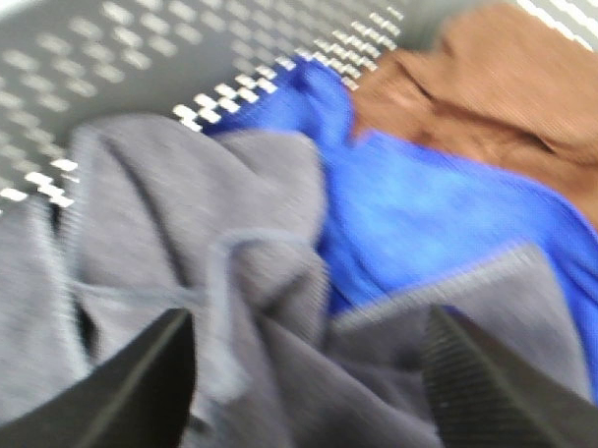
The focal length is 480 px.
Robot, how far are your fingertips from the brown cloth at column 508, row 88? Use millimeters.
157 mm.

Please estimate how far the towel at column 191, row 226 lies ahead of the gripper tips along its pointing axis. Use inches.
2.5 in.

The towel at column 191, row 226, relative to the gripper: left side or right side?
Left.

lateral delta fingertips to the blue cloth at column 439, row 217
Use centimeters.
5.9 cm right.

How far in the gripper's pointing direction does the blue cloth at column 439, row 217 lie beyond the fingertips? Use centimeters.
9.6 cm.

